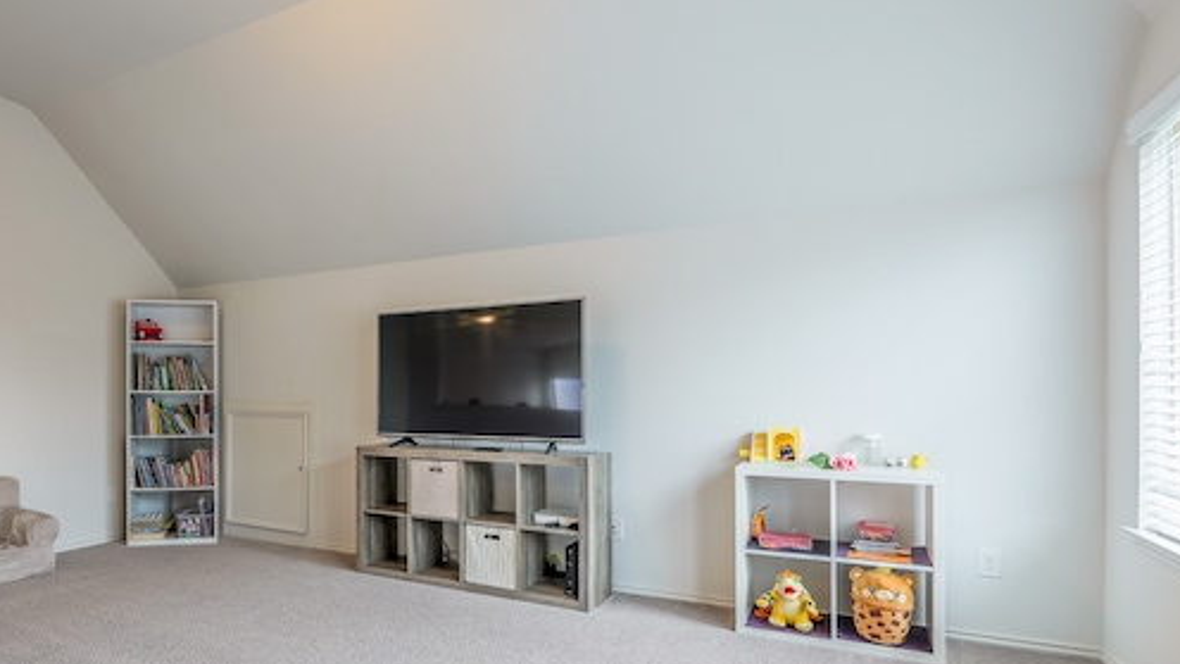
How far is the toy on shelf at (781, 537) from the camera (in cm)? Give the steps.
Edge pixels: (753, 513), (809, 551)
Physical size ≈ 30.3 cm
Apparent size = √((809 - 753)² + (551 - 513)²) = 68 px
Focal length ≈ 580 px
Depth = focal length × physical size / apparent size = 580 × 30.3 / 68 = 258.4 cm
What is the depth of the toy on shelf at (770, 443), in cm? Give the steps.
Edge pixels: (739, 449), (801, 449)
Physical size ≈ 29.3 cm
Apparent size = 801 - 739 = 62 px
Depth = focal length × physical size / apparent size = 580 × 29.3 / 62 = 274.1 cm
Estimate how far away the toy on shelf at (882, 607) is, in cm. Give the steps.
Edge pixels: (882, 567), (882, 645)
Physical size ≈ 31.8 cm
Apparent size = 645 - 567 = 78 px
Depth = focal length × physical size / apparent size = 580 × 31.8 / 78 = 236.5 cm
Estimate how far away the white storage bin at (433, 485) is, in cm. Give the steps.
Edge pixels: (434, 460), (434, 519)
Physical size ≈ 32.9 cm
Apparent size = 519 - 460 = 59 px
Depth = focal length × physical size / apparent size = 580 × 32.9 / 59 = 323.4 cm
